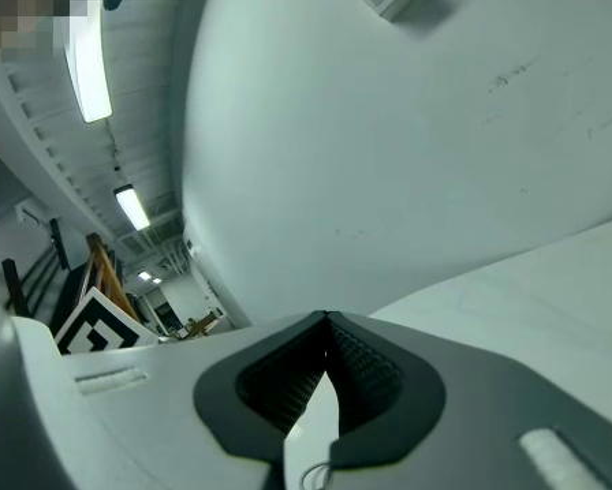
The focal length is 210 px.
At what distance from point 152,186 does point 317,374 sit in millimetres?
3351

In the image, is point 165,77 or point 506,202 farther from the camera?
point 165,77

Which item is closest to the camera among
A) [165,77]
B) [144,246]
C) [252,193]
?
[252,193]

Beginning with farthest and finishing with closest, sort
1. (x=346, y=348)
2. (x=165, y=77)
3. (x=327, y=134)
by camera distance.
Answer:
(x=165, y=77)
(x=327, y=134)
(x=346, y=348)

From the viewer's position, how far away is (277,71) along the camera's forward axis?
48.1cm

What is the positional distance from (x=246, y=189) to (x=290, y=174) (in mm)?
384

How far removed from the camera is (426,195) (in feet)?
1.24

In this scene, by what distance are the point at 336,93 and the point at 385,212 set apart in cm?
31.3

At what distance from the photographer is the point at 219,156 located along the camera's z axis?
1.05 metres

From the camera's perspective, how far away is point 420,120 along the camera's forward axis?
1.010 feet

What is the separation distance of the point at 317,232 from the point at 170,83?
5.736ft

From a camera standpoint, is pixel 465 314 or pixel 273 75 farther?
pixel 273 75

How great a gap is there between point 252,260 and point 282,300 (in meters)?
0.35

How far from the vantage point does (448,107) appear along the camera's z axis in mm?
258

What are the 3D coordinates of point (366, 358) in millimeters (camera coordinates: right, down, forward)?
(24, 47, 78)

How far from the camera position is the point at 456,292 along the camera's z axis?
0.34 metres

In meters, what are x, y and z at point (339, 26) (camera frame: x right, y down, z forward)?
(0.057, -0.467, 0.296)

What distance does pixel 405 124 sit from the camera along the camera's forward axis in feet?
1.09

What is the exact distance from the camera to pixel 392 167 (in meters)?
0.40

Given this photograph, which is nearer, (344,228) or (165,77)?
(344,228)

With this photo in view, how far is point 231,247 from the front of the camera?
167.9cm

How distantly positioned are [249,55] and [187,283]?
7.03m

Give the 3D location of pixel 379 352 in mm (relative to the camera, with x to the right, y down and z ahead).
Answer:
(27, 42, 73)
